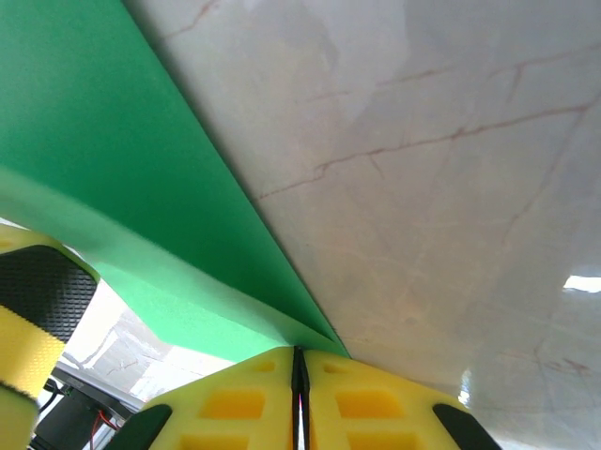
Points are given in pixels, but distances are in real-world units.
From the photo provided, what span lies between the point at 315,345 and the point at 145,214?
0.153 feet

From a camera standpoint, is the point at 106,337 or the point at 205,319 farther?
the point at 106,337

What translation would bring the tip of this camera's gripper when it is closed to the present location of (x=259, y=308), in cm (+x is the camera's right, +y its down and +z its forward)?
(-0.9, -1.7, -1.4)

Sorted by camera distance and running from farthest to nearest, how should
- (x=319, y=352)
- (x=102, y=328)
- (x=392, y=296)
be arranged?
(x=102, y=328)
(x=319, y=352)
(x=392, y=296)

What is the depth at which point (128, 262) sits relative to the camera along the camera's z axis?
87mm

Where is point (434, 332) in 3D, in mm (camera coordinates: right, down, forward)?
(24, 18, 63)

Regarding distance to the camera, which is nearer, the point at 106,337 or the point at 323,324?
the point at 323,324

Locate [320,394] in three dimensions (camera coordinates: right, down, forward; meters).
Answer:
(0.004, 0.030, 0.066)

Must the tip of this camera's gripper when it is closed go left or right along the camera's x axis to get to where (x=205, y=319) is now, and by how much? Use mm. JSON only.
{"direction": "left", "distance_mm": 27}

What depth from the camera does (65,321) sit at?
0.087m

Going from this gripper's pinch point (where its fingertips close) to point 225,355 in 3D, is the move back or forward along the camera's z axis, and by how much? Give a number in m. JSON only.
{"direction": "forward", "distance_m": 0.027}

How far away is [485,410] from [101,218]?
82 millimetres

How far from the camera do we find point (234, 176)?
0.199 ft

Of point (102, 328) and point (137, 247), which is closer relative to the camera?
point (137, 247)

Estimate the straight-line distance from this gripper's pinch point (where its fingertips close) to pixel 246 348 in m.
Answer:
0.021

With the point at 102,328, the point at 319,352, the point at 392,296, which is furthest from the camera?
the point at 102,328

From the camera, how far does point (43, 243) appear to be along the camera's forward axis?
0.080 m

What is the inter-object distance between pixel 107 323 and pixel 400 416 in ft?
0.530

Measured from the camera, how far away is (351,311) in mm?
70

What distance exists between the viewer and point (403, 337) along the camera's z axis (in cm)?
6.8

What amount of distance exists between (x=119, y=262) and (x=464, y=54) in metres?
0.084

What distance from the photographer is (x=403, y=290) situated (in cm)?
5.9

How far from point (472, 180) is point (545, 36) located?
1.5 cm

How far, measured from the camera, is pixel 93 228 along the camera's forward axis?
0.245 feet

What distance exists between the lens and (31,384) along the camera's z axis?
92mm

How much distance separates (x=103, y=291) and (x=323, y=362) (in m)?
0.103

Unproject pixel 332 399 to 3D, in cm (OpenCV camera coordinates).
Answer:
(0.6, 3.1, 6.5)
